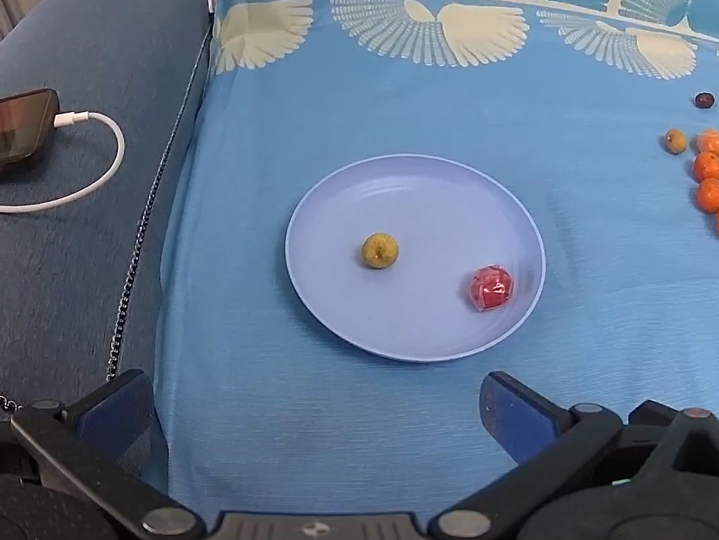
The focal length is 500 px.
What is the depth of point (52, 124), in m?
0.274
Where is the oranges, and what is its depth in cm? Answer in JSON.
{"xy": [712, 195], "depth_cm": 39.1}
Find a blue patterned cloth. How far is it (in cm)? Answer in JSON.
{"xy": [402, 107], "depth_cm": 52.4}
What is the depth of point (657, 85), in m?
0.533
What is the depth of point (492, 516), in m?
0.061
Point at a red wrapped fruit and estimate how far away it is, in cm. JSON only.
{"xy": [491, 287], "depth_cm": 34.6}
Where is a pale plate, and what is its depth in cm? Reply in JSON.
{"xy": [334, 208], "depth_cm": 42.0}
